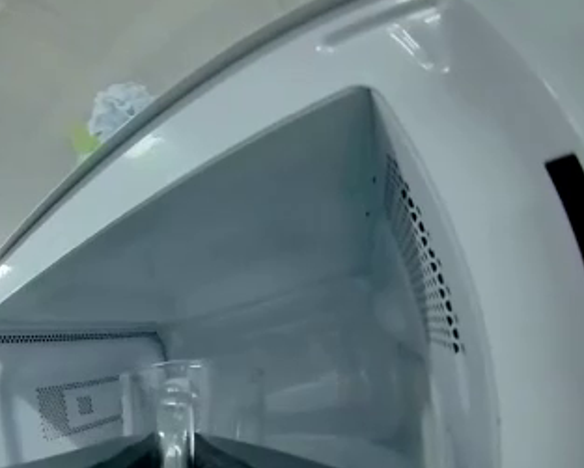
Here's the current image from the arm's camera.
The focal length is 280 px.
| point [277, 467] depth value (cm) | 7 |
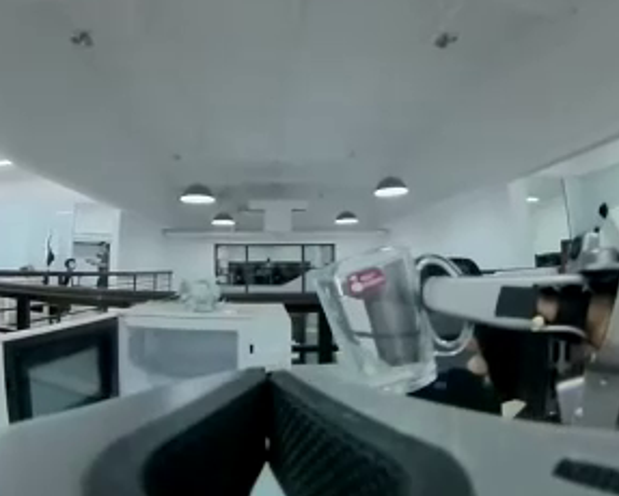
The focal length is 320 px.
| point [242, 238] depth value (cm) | 750 |
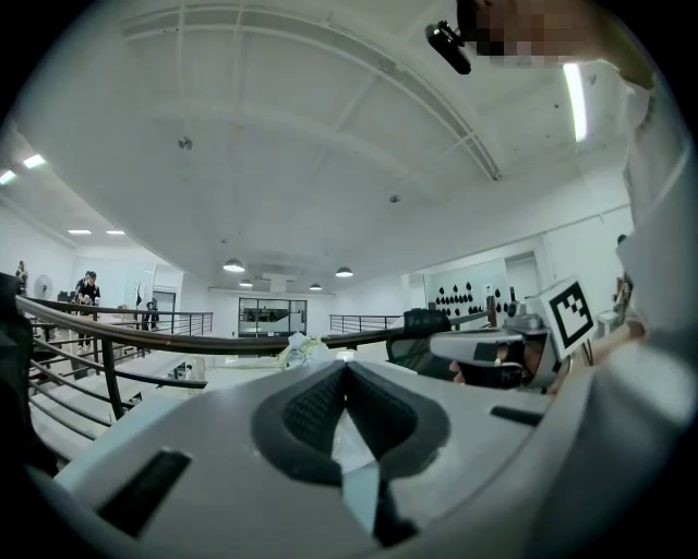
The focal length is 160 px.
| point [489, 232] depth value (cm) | 256 |
